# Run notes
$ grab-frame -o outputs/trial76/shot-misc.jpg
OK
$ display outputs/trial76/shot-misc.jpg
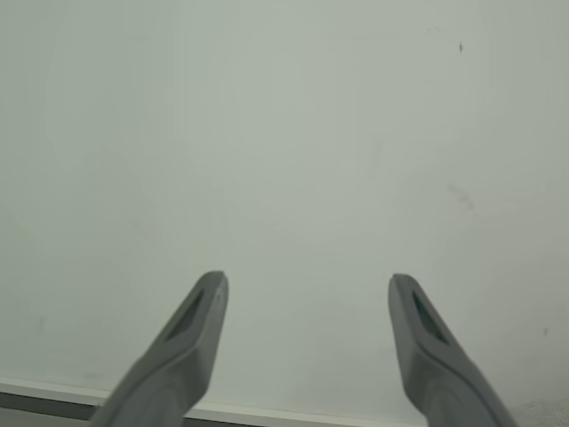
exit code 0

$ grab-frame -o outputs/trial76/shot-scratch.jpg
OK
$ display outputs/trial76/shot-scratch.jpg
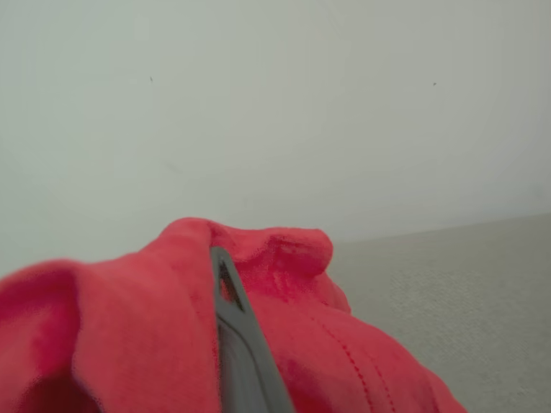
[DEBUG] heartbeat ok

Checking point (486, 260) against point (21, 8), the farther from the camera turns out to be point (21, 8).
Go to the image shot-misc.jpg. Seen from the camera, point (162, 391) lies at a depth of seven centimetres.
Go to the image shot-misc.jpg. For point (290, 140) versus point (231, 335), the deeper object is point (231, 335).
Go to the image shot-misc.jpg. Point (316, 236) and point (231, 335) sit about twenty-one centimetres from each other.
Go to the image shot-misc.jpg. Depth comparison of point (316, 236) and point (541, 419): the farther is point (316, 236).
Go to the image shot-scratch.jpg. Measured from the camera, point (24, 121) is fifty-four centimetres away.
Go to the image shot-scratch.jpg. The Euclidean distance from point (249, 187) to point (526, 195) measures sixty-six centimetres.
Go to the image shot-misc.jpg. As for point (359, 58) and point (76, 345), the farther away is point (76, 345).
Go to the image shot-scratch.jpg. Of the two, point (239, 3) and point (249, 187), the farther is point (249, 187).
